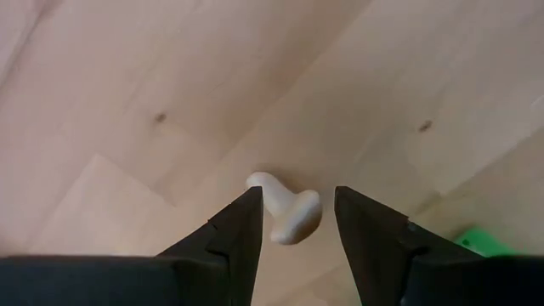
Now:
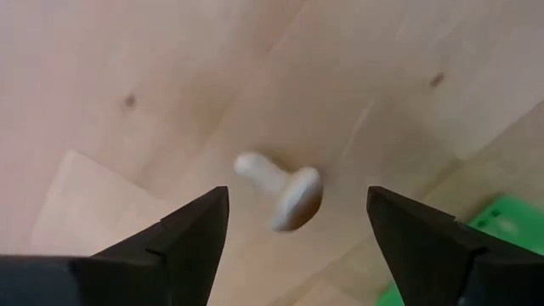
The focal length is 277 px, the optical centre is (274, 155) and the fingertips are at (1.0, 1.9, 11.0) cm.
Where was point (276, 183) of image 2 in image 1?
[283, 201]
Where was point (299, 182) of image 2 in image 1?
[304, 202]
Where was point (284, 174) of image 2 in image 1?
[291, 194]
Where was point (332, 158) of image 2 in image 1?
[331, 183]
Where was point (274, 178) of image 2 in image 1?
[282, 196]
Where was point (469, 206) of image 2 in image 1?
[445, 234]
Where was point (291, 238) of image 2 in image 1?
[288, 251]
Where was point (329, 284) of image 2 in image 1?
[316, 294]
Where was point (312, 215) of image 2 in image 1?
[312, 233]
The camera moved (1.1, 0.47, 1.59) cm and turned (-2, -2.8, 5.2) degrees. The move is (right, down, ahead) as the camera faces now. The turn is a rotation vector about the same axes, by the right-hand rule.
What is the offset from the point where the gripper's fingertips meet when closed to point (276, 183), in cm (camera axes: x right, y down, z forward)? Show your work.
In image 1: (283, 201)
Lens distortion: small
Without the rotation = (283, 201) rotated by (2, 2.8, -5.2) degrees = (300, 190)
Disparity in x = 300 - 276 = 24 px
Pixels from centre = 300 - 274 = 26 px
Depth = (focal length * move right - pixels from centre * move ahead) / disparity = (277 * 1.1 - 26 * 1.59) / 24 = (304.7 - 41.34) / 24 = 263.36 / 24 = 11.0 cm
Right of the camera = (x - centre x) * depth / focal length = (276 - 274) * 11.0 / 277 = 0.1 cm
Down from the camera = (y - centre y) * depth / focal length = (183 - 155) * 11.0 / 277 = 1.1 cm
From the fingertips = (right, down, depth) - fingertips = (0.1, 1.1, 11.0) - (1.0, 1.9, 11.0) = (-0.9, -0.8, 0.0) cm
Between the fingers? yes
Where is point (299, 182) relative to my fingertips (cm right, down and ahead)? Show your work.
In image 1: (304, 202)
Lens distortion: small
Without the rotation = (304, 202) rotated by (2, 2.8, -5.2) degrees = (321, 189)
Disparity in x = 321 - 299 = 22 px
Pixels from centre = 321 - 274 = 47 px
Depth = (focal length * move right - pixels from centre * move ahead) / disparity = (277 * 1.1 - 47 * 1.59) / 22 = (304.7 - 74.73) / 22 = 229.97 / 22 = 10.5 cm
Right of the camera = (x - centre x) * depth / focal length = (299 - 274) * 10.5 / 277 = 0.9 cm
Down from the camera = (y - centre y) * depth / focal length = (182 - 155) * 10.5 / 277 = 1.0 cm
From the fingertips = (right, down, depth) - fingertips = (0.9, 1.0, 10.5) - (1.0, 1.9, 11.0) = (-0.1, -0.9, -0.5) cm
Between the fingers? yes
